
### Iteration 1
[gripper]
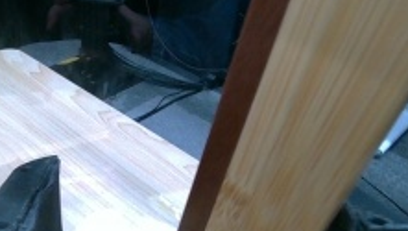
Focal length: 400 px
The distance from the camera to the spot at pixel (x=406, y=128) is 66.6 inches.

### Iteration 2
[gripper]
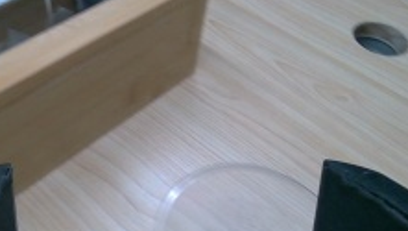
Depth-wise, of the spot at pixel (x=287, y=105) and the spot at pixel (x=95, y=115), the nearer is the spot at pixel (x=95, y=115).
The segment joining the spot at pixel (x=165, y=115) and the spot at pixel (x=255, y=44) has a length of 4.7 inches.
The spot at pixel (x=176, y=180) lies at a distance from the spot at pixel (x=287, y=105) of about 4.5 inches.
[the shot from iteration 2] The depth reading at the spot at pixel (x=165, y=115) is 12.1 inches.
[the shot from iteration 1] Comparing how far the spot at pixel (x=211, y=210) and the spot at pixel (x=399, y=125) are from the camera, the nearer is the spot at pixel (x=211, y=210).

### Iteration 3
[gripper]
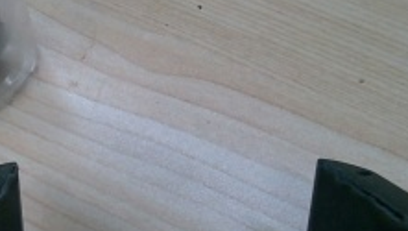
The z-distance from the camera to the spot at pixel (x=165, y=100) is 5.4 inches.
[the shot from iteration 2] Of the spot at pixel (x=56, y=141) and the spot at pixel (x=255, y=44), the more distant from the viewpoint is the spot at pixel (x=255, y=44).
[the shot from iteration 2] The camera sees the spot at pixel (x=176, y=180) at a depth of 10.6 inches.
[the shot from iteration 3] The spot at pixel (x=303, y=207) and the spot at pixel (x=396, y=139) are 1.6 inches apart.
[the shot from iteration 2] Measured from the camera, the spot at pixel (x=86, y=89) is 9.4 inches away.
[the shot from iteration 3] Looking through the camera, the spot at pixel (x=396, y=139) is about 5.5 inches away.
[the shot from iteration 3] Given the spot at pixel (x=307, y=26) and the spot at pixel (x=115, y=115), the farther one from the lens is the spot at pixel (x=307, y=26).
